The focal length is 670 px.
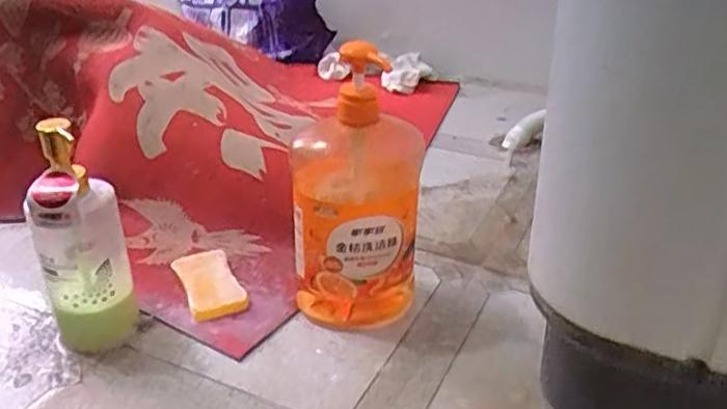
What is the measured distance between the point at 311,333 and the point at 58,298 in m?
0.23

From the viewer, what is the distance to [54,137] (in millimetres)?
548

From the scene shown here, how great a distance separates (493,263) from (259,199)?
0.913 ft

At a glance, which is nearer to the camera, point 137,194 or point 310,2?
point 137,194

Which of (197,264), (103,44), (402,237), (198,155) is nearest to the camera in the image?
(402,237)

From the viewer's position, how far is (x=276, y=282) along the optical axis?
703mm

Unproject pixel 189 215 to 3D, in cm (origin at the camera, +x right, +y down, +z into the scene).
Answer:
(-20.6, 1.3, 79.4)

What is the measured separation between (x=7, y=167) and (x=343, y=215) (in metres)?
0.52

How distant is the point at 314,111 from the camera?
1.06 m

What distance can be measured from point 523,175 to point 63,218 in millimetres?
599

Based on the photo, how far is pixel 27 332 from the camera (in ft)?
2.10

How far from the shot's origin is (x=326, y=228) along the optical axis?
59.8 cm

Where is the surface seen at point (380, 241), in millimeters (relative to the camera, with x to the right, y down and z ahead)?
(16, 33, 609)

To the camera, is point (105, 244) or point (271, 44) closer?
point (105, 244)

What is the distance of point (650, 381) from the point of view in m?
0.37

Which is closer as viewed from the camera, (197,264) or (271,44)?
(197,264)

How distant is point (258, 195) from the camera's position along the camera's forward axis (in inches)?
30.91

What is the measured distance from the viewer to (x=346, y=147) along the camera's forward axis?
60.5 cm

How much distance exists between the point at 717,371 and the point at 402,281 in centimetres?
35.9

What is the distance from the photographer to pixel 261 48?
1374 millimetres

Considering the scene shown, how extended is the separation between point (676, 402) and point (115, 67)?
0.74 meters

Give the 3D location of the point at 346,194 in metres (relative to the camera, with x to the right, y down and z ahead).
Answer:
(-0.017, -0.010, 0.653)

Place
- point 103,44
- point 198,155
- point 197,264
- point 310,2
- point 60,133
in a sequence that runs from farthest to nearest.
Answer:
1. point 310,2
2. point 103,44
3. point 198,155
4. point 197,264
5. point 60,133
